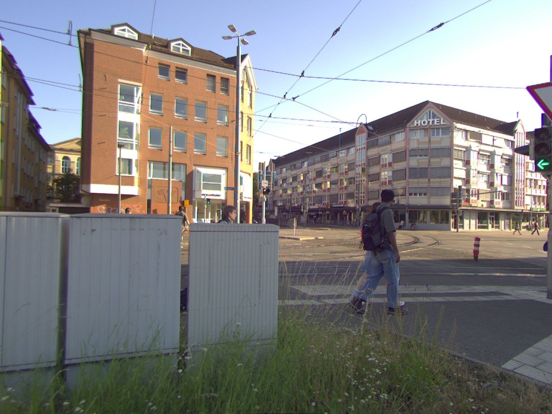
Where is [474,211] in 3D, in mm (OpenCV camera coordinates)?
(33504, 723, 56096)

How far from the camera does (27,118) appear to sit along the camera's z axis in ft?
153

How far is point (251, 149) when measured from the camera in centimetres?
4542

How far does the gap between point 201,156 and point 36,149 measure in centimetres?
3166

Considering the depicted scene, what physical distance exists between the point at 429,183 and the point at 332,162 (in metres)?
25.7

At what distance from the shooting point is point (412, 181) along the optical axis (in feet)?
178

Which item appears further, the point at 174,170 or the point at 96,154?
the point at 174,170

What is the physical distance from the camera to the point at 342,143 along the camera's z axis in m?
71.5

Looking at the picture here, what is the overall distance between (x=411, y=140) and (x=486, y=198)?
17142 mm

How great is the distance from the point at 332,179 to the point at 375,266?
2819 inches

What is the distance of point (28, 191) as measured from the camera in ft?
153

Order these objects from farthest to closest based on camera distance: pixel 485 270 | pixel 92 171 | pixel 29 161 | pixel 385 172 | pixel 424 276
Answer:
1. pixel 385 172
2. pixel 29 161
3. pixel 92 171
4. pixel 485 270
5. pixel 424 276

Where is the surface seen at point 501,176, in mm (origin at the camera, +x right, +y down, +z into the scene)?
(40325, -5199, 59522)

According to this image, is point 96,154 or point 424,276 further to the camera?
point 96,154

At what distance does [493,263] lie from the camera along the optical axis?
10752 millimetres

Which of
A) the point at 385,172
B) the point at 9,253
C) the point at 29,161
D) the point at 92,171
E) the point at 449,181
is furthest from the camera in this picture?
the point at 385,172

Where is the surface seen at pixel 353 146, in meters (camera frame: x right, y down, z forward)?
(15.50, -11.77, 67.93)

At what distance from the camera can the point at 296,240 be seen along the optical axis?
63.2ft

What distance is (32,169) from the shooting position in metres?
48.7

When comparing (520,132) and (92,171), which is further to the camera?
(520,132)

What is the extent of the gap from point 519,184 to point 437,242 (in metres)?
55.8

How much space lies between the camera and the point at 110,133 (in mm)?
30924

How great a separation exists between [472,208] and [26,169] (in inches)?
2611
